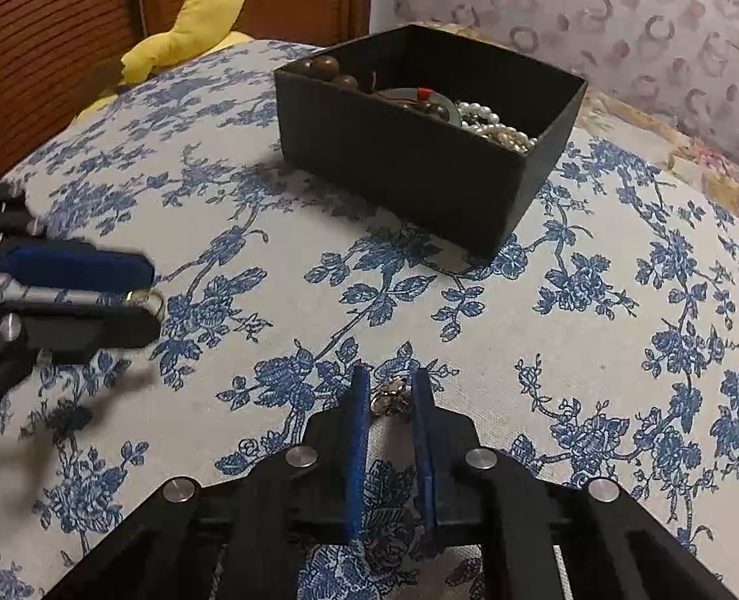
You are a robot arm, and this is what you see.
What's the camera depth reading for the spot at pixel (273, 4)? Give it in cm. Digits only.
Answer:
85.0
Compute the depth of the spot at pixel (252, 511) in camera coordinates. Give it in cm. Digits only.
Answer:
6.3
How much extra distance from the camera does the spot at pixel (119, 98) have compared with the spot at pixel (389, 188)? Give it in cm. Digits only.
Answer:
11.5
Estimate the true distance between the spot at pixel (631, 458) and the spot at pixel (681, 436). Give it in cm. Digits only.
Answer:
3.0
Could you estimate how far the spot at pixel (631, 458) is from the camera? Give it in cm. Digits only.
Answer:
11.4
